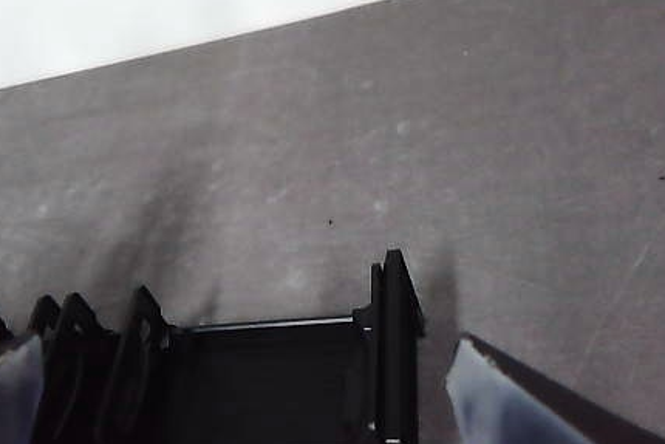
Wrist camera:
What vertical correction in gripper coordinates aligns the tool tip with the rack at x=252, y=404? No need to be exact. 21 cm down.
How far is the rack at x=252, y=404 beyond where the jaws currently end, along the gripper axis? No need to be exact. 26 cm.
